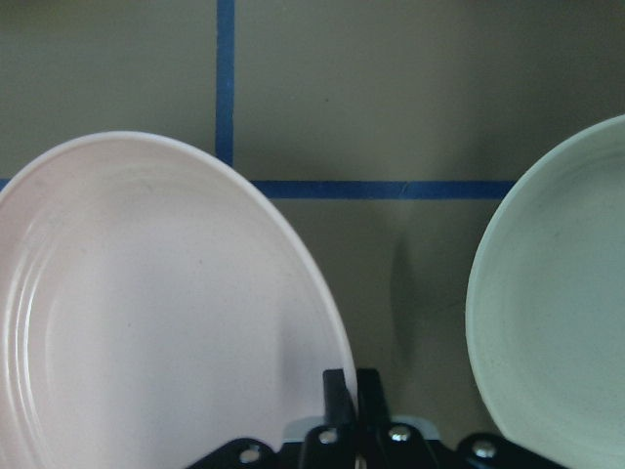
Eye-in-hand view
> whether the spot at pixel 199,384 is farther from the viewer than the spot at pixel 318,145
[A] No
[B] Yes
[A] No
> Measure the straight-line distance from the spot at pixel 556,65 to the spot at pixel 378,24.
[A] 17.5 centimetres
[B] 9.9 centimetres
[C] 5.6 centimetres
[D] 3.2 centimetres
[B] 9.9 centimetres
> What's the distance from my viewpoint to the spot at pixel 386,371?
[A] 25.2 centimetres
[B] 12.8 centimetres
[A] 25.2 centimetres
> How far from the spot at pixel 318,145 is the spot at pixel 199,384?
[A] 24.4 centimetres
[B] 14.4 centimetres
[B] 14.4 centimetres
